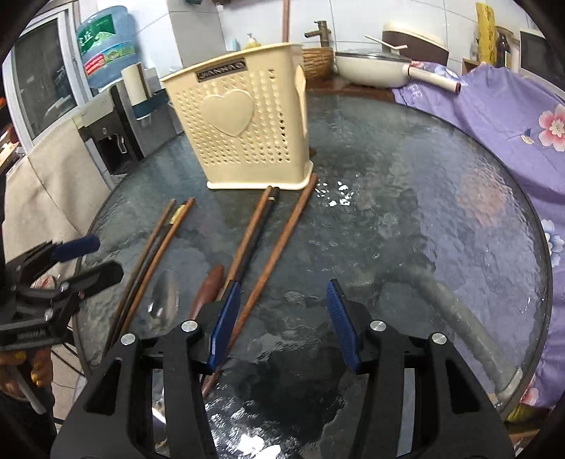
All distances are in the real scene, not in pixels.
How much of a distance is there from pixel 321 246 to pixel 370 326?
4.37 inches

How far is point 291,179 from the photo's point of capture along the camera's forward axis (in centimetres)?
23.5

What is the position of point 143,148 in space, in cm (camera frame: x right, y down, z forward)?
(-58.9, -33.6, 74.5)

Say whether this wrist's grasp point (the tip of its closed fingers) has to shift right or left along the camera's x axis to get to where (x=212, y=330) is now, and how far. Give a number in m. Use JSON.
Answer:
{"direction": "left", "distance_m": 0.029}

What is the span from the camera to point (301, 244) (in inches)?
7.42

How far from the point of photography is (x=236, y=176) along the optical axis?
0.25 meters

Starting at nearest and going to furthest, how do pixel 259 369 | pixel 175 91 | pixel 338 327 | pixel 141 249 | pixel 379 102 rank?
pixel 338 327 → pixel 259 369 → pixel 175 91 → pixel 141 249 → pixel 379 102

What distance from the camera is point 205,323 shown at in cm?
8.0

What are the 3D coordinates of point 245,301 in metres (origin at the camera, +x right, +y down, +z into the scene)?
(-0.028, 0.056, 0.158)

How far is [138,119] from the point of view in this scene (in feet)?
2.11

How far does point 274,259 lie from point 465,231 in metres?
0.20

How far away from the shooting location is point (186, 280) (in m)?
0.18

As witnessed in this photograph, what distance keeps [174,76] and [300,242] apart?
0.21 meters

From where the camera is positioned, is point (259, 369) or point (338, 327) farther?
point (259, 369)

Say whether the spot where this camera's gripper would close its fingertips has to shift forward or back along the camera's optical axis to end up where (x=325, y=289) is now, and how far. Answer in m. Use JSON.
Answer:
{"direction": "forward", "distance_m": 0.027}

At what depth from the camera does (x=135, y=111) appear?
61.7 centimetres

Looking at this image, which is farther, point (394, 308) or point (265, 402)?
point (394, 308)

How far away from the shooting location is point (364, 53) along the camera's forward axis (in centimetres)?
50.5

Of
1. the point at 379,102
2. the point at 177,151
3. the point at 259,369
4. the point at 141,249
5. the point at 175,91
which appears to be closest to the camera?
the point at 259,369

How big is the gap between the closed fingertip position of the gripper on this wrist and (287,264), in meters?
0.05

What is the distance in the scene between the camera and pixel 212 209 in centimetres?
24.2

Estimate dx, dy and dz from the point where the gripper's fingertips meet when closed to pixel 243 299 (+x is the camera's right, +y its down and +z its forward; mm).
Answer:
(-31, 19, 30)

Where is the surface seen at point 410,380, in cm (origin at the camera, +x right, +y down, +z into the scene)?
(8.4, 9.9, 9.7)

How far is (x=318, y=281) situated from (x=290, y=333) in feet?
0.15

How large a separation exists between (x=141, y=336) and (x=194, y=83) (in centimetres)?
23.7

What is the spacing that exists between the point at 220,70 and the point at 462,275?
0.28 metres

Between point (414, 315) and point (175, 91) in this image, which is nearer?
point (414, 315)
